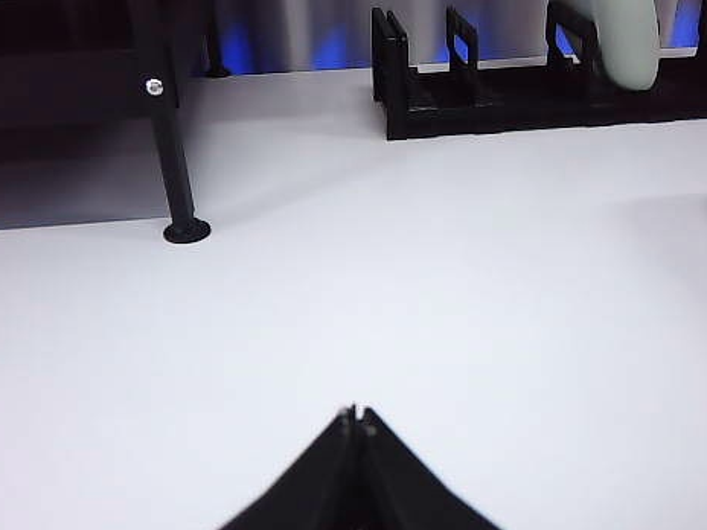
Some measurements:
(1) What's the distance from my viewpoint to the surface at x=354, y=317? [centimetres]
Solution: 34.7 cm
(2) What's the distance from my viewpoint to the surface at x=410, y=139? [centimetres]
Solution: 56.0 cm
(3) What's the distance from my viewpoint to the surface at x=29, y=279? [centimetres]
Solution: 39.0 cm
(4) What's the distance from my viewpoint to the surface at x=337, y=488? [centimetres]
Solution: 9.8 cm
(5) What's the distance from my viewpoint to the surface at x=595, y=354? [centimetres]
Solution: 31.6 cm
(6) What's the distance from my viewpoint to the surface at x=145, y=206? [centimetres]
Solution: 46.7 cm
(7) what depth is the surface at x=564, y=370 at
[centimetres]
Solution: 30.6 cm
